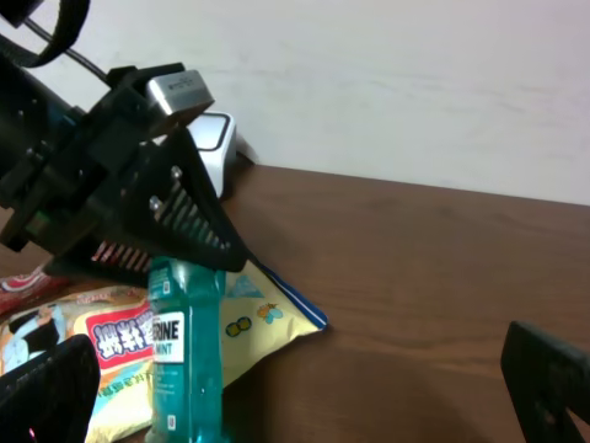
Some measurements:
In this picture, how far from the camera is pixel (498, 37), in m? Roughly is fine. 0.48
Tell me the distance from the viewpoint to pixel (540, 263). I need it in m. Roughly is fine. 0.43
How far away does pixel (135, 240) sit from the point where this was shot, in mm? 164
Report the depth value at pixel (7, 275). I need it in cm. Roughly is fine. 37
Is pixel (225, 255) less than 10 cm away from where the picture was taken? no
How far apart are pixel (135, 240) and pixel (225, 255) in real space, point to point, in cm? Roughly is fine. 5
